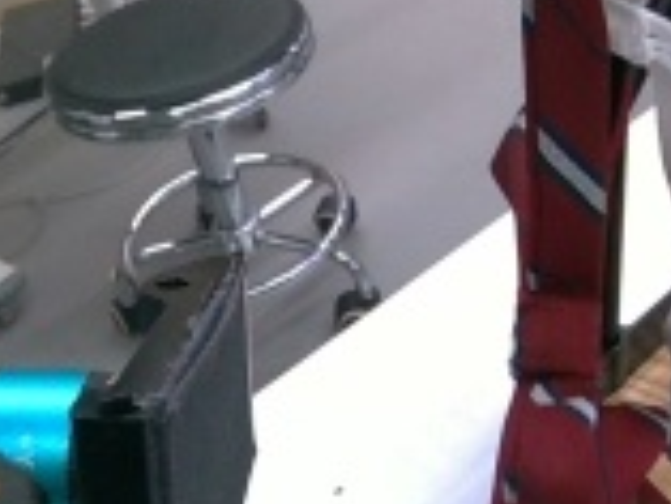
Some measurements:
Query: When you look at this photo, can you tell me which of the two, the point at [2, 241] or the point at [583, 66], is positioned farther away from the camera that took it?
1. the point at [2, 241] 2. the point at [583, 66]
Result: 1
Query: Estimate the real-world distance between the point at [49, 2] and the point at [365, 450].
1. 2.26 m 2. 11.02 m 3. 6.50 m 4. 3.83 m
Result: 1
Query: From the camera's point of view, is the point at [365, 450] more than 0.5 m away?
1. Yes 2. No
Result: 2
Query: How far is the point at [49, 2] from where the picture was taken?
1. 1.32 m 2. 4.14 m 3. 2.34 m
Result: 3
